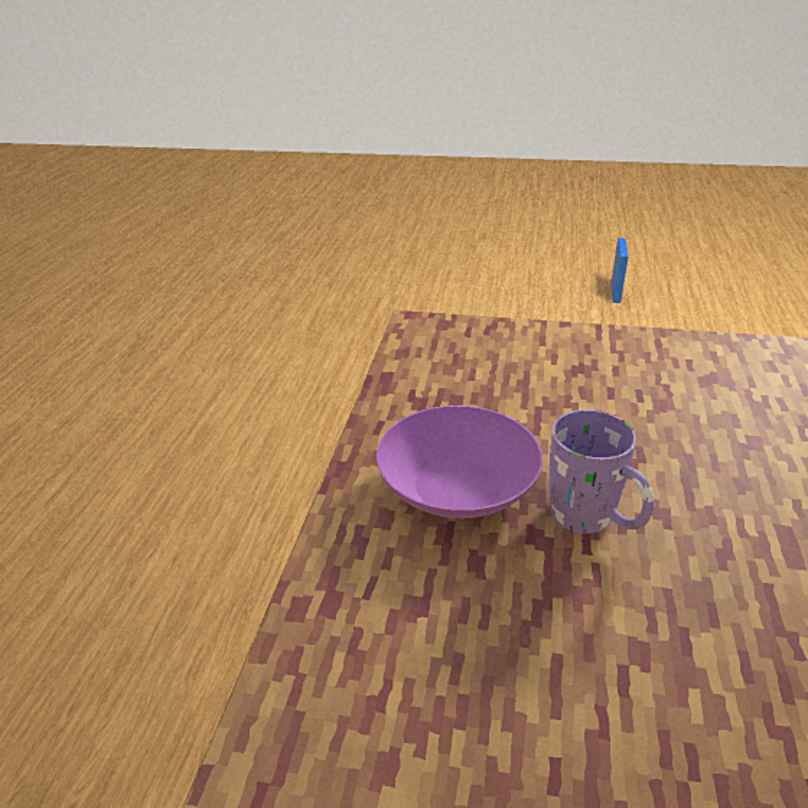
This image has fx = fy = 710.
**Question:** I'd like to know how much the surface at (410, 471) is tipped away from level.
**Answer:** about 36 deg

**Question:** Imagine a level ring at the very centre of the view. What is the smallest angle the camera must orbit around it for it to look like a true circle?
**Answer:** about 55 deg

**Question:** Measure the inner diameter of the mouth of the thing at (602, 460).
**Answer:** about 7.2 centimeters

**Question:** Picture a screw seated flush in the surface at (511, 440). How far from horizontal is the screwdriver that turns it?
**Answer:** about 39 deg

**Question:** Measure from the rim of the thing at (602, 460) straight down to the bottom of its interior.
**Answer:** about 9.8 centimeters

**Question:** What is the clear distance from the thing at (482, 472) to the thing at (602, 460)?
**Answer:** about 0.8 centimeters

